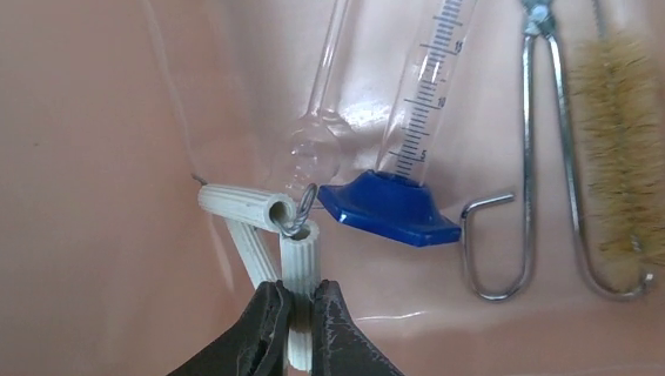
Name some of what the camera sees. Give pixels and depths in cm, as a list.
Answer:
- pink bin (49, 96): 14.0 cm
- white ribbed handle (301, 259): 13.0 cm

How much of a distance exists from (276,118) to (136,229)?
0.085 metres

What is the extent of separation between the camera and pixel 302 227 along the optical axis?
0.133 m

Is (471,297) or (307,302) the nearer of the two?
(307,302)

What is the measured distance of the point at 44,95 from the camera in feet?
0.452

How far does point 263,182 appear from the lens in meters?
0.232

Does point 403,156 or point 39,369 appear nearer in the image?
point 39,369

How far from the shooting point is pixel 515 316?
0.221m

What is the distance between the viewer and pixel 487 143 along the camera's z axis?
0.679 ft

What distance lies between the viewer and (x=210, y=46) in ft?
0.720

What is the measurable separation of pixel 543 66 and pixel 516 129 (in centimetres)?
2.6

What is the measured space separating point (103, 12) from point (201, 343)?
121 millimetres

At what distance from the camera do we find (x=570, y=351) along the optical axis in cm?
21.9

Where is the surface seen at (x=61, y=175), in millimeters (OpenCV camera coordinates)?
(-75, -3, 139)

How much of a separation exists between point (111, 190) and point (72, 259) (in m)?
0.026

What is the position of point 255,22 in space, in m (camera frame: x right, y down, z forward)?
(-0.033, -0.071, 0.219)

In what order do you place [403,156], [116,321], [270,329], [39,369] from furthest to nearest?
[403,156]
[116,321]
[39,369]
[270,329]

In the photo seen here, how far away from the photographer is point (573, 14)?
0.189 meters
